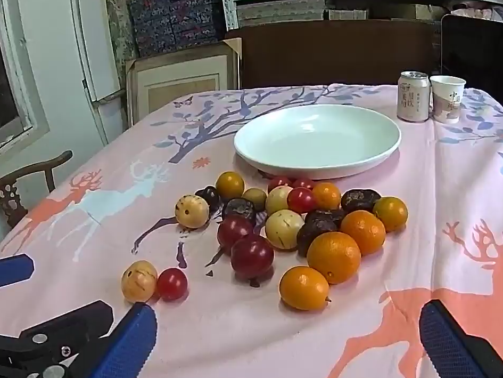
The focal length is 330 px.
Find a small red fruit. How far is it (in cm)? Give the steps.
Position in the image: (172, 283)
Endpoints: (172, 267), (172, 302)
Size in pixels = 302 - 267 = 35 px
Real size ≈ 3.2 cm
Distance from the camera = focal length * real size / size in pixels = 330 * 3.2 / 35 = 30.2 cm
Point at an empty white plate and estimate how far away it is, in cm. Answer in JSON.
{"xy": [317, 140], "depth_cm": 53.9}
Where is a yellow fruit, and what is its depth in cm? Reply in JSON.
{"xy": [139, 281], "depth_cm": 27.3}
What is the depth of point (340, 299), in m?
0.276
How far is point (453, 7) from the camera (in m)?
1.094
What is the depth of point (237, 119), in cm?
66.0
